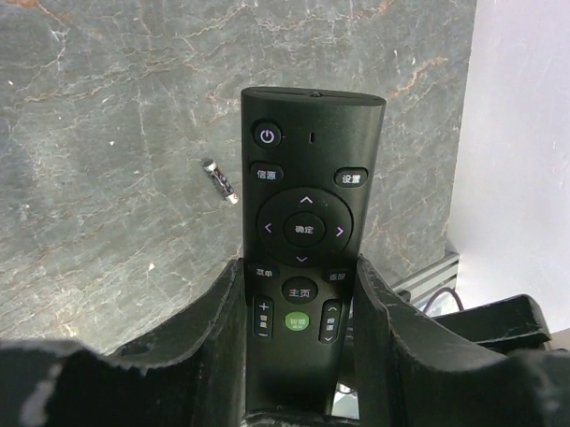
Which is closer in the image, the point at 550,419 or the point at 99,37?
the point at 550,419

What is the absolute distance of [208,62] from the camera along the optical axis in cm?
31.5

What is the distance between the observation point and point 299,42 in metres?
0.377

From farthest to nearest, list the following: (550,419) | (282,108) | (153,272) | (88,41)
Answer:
(153,272) > (88,41) > (282,108) > (550,419)

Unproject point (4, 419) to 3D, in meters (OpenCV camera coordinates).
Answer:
(-0.022, 0.016, 0.032)

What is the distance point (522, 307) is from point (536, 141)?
1.917ft

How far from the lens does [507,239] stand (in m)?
0.700

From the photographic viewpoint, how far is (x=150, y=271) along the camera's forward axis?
31.5 centimetres

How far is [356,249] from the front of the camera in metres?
0.132

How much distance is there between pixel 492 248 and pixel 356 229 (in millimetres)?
699

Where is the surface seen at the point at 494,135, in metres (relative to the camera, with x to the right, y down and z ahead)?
(0.368, -0.136, 0.686)

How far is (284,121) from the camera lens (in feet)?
0.368

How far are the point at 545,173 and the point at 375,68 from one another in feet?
1.247

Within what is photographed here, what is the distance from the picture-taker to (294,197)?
0.400 ft

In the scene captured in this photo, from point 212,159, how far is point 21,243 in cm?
14.6

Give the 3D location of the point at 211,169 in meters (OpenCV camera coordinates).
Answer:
(-0.059, -0.035, 0.331)

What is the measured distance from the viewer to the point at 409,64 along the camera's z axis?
52.0cm

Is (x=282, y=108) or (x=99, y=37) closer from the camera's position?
(x=282, y=108)

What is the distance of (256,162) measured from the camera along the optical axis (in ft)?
0.390

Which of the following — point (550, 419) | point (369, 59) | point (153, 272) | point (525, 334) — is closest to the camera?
point (550, 419)

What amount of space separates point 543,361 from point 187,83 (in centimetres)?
31.0

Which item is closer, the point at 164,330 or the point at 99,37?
the point at 164,330

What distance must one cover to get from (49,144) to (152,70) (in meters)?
0.084
